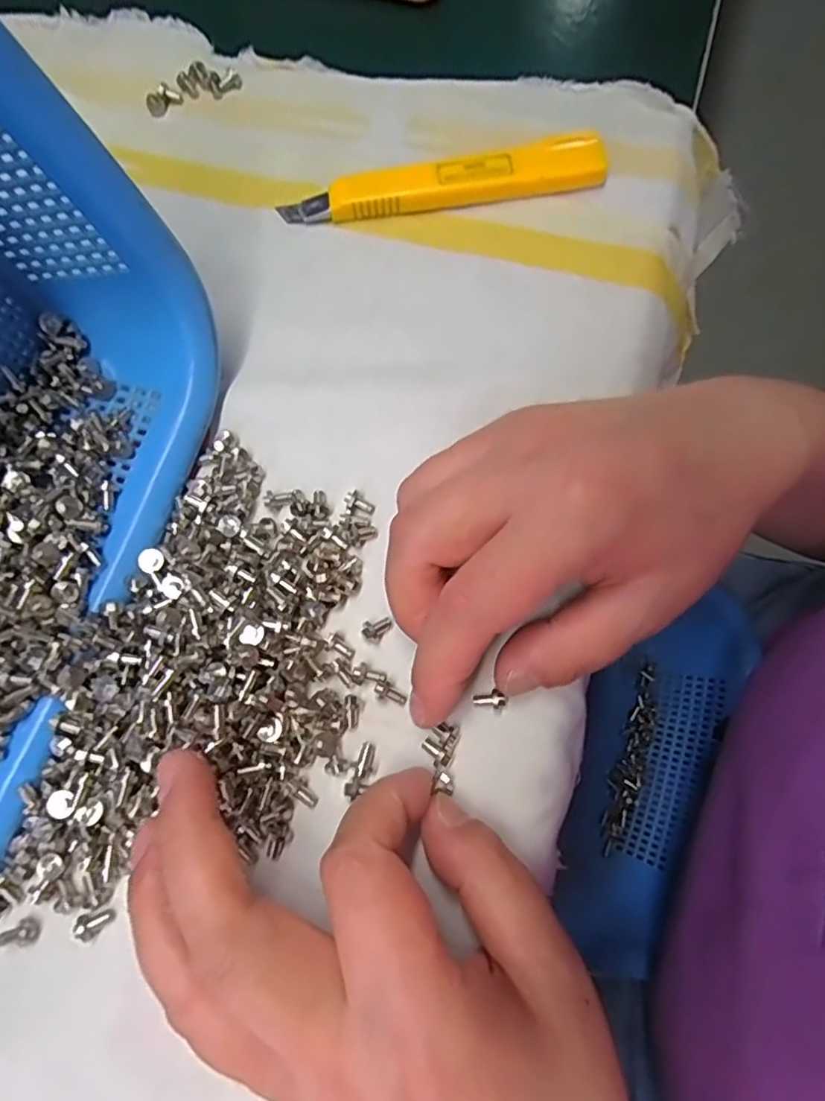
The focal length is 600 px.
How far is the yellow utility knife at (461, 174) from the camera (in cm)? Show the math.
Opposite edges: (277, 211), (607, 157)
Physical size across the view ~ 13.7 cm
Size in the image = sqrt((607 - 277)**2 + (211 - 157)**2) = 334 px
Distance from the camera = focal length * physical size / size in the image = 600 * 13.7 / 334 = 24.6 cm
